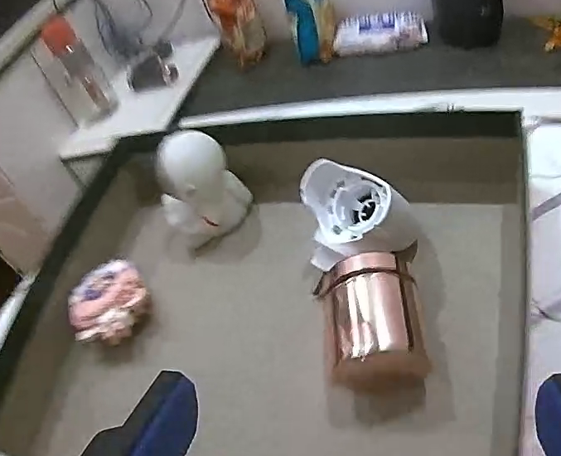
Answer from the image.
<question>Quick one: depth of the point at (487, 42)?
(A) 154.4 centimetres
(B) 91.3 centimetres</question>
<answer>(B)</answer>
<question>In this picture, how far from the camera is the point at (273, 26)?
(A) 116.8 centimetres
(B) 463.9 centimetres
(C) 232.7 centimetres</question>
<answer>(A)</answer>
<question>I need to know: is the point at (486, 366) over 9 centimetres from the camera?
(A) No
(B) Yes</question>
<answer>(B)</answer>
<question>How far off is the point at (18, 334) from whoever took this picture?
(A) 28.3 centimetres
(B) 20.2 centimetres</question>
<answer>(A)</answer>
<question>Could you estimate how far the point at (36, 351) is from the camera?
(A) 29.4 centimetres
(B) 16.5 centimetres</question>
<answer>(A)</answer>
